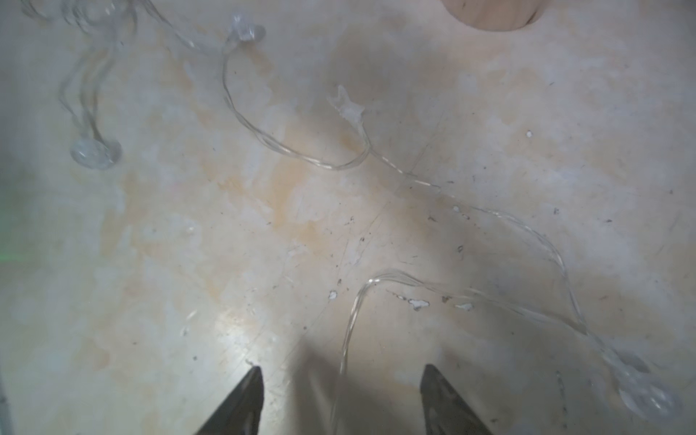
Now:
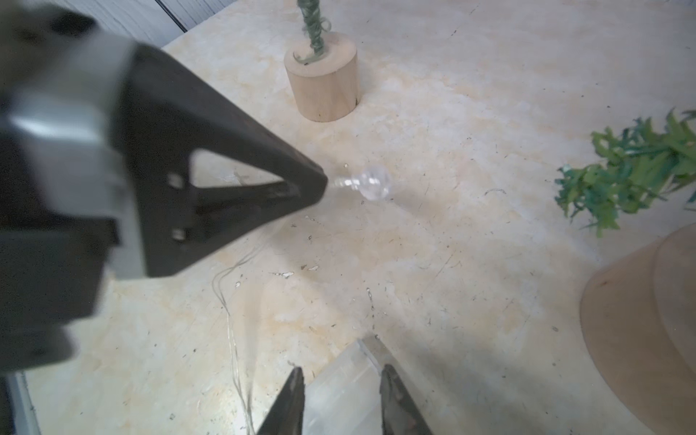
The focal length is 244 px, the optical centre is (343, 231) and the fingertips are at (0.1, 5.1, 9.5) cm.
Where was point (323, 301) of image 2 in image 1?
[478, 371]
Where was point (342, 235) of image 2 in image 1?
[516, 261]
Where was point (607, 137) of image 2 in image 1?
out of view
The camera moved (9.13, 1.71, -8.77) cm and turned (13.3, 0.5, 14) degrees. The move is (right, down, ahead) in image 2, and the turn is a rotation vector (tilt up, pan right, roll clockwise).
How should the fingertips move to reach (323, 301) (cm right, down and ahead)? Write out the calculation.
Same point in image 1: (478, 371)
Lens distortion: small
With the camera's turn undone = (478, 371) rotated by (-13.3, -0.5, -14) degrees = (539, 411)
Disparity in x = 539 - 323 = 216 px
Pixels from centre = 539 - 343 = 196 px
Depth = (focal length · move right - pixels from centre · move ahead) / disparity = (244 · 9.13 - 196 · (-8.77)) / 216 = (2227.72 - (-1718.92)) / 216 = 3946.64 / 216 = 18.3 cm
Right of the camera ≈ -1.5 cm
Down from the camera ≈ 4.9 cm
From the fingertips = (right, down, depth) - fingertips = (-1.5, 4.9, 18.3) - (0.1, 5.1, 9.5) = (-1.6, -0.2, 8.8) cm
Between the fingers? no
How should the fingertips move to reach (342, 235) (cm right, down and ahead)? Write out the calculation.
Same point in image 1: (516, 261)
Lens distortion: small
With the camera's turn undone = (516, 261) rotated by (-13.3, -0.5, -14) degrees = (528, 275)
Disparity in x = 528 - 342 = 186 px
Pixels from centre = 528 - 343 = 185 px
Depth = (focal length · move right - pixels from centre · move ahead) / disparity = (244 · 9.13 - 185 · (-8.77)) / 186 = (2227.72 - (-1622.45)) / 186 = 3850.17 / 186 = 20.7 cm
Right of the camera = (x - centre x) · depth / focal length = (342 - 343) · 20.7 / 244 = -0.1 cm
Down from the camera = (y - centre y) · depth / focal length = (235 - 231) · 20.7 / 244 = 0.3 cm
From the fingertips = (right, down, depth) - fingertips = (-0.1, 0.3, 20.7) - (0.1, 5.1, 9.5) = (-0.2, -4.8, 11.2) cm
Between the fingers? no
